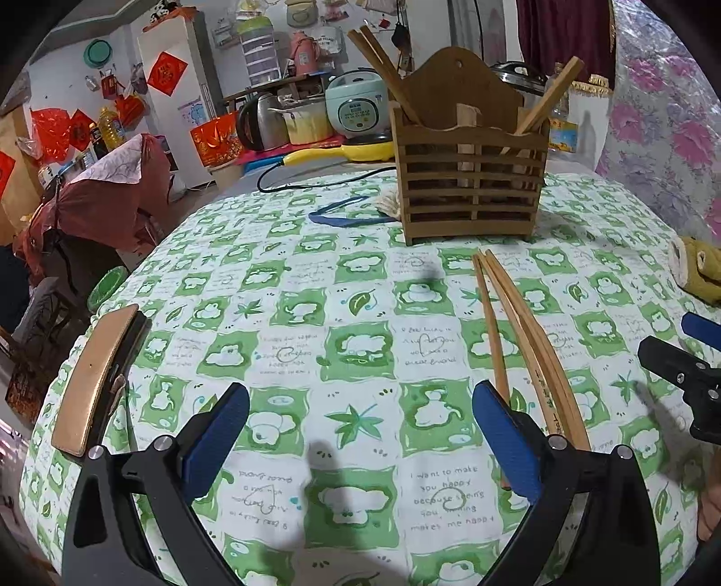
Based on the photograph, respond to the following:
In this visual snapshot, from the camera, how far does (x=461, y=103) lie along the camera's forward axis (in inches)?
8.01

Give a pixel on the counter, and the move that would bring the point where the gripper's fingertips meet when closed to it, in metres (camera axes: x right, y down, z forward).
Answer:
(315, 280), offset (-0.040, -0.058, 0.106)

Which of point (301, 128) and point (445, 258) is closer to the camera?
point (445, 258)

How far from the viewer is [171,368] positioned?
7.04 inches

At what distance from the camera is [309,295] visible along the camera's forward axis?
22.3 cm

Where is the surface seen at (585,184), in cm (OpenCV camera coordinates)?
(44.1, -24.2, 37.2)

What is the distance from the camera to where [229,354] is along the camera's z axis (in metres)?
0.186

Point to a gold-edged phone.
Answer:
(97, 374)

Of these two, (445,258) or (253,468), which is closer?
(253,468)

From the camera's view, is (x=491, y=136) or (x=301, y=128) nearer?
(x=491, y=136)

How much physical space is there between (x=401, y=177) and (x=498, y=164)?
3.66 inches

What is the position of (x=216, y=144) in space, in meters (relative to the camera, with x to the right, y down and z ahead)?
(-0.987, -1.103, 1.463)

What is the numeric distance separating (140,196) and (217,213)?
1422mm

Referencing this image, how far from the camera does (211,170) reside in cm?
156.4

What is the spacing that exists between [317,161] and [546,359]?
610mm

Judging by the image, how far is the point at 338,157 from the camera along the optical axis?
57.5 cm

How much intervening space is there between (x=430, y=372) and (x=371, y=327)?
5.3cm

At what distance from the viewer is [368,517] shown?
0.103 metres

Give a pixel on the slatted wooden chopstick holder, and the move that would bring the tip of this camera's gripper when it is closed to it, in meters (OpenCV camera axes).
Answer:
[471, 180], offset (0.100, -0.150, 0.089)

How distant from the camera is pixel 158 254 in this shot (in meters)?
0.356
